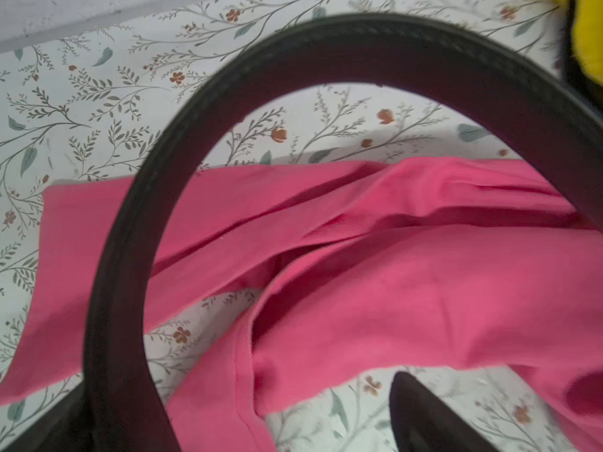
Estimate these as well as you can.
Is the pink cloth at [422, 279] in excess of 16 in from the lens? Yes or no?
no
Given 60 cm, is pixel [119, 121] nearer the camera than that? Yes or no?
yes
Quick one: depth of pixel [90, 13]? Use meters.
0.315 m
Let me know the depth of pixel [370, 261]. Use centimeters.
22.5 cm
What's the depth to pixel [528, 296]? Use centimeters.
22.3 cm
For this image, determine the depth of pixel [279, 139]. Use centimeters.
29.1 cm
